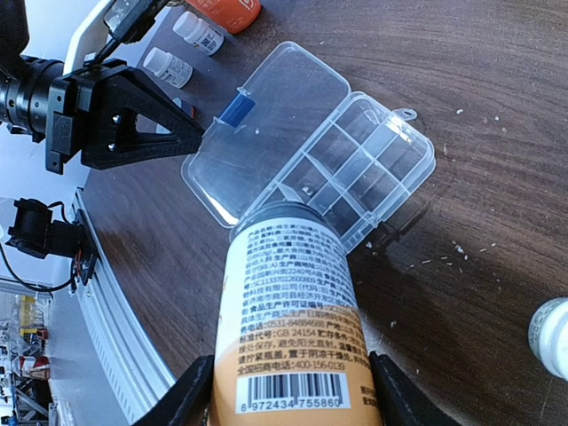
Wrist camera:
1. what is distance of point 374,245 to the camera
Reply in plain English.
As far as I can tell, point 374,245 is 0.156 meters from the camera.
2. Do you think point 365,95 or point 178,226 is closer to the camera? Reply in plain English.
Comparing point 365,95 with point 178,226, the nearer to the camera is point 365,95.
3. Farther one, point 297,51 or point 414,275? Reply in plain English.
For point 297,51 versus point 414,275, the deeper object is point 297,51.
4. So how far away from us is point 349,378 in this picture? Reply in plain English.
In this image, the depth of point 349,378 is roughly 0.068 meters.
5. distance from point 374,245 to point 349,378? Reply in plain English.
In the real scene, point 374,245 and point 349,378 are separated by 0.096 meters, point to point.
